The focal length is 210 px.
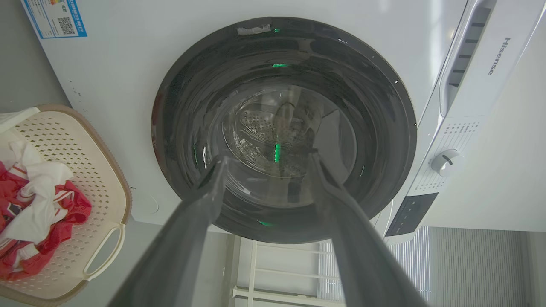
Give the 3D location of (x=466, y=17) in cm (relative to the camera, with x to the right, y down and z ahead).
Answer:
(27.9, -18.5, 28.0)

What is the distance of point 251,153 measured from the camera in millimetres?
505

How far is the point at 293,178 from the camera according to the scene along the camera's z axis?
52.0 centimetres

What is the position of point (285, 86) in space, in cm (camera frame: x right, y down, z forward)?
(2.5, -10.7, 37.2)

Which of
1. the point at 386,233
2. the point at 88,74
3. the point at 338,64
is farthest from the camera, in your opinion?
the point at 386,233

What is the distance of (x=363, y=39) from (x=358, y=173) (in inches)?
9.79

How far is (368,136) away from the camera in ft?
1.253

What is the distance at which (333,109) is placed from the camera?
1.275 ft

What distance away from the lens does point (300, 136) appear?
464 millimetres

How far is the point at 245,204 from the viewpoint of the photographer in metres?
0.514

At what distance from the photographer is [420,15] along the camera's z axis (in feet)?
0.925

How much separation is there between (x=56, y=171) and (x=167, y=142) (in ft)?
0.766

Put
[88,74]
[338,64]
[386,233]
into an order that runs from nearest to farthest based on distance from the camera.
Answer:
1. [338,64]
2. [88,74]
3. [386,233]

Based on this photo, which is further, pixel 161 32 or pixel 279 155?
pixel 279 155

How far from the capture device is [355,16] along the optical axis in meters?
0.290

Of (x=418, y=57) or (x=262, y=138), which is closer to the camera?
(x=418, y=57)

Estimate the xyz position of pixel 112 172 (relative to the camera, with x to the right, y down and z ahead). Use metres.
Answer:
(-0.345, 0.057, 0.444)

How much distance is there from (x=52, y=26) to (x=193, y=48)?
0.294m

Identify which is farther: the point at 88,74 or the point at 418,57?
the point at 88,74

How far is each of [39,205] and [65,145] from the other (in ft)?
0.387

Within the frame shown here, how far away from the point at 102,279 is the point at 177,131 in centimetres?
52.5

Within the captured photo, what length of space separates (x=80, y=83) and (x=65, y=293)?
1.289ft

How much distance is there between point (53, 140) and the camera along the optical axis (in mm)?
386
